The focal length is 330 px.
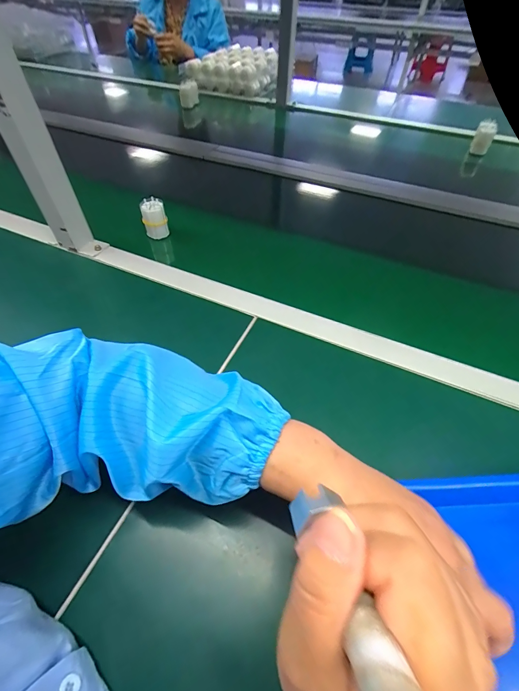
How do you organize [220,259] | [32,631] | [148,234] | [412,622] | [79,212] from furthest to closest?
[79,212] > [220,259] > [148,234] > [32,631] > [412,622]

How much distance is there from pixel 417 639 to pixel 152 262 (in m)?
0.554

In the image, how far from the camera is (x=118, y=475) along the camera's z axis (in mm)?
255

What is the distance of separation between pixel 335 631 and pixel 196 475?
0.169 m

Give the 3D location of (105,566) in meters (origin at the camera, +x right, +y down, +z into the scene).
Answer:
(-0.133, 0.190, 0.284)

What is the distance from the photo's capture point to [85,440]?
23.4 centimetres

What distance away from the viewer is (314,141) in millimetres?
1442

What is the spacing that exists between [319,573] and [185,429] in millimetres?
136

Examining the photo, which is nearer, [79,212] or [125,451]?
[125,451]

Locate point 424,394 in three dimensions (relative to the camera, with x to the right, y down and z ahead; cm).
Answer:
(20.9, 6.3, 41.7)

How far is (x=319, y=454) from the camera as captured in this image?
0.775 feet

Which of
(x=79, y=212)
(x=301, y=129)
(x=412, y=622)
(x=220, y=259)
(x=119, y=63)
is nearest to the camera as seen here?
(x=412, y=622)

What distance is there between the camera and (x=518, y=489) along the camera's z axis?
0.316 meters

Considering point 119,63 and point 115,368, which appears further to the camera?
point 119,63

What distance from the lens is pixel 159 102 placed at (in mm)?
1644

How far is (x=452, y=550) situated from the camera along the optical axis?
0.688ft

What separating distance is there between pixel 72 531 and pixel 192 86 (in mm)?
1330

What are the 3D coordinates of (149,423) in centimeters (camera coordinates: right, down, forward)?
(-7.7, 5.5, 23.1)

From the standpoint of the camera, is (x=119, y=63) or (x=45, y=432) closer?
(x=45, y=432)

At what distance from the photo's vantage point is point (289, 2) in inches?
36.65

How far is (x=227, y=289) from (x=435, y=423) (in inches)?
13.46

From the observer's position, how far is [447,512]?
305 millimetres

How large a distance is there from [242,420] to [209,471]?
0.054m
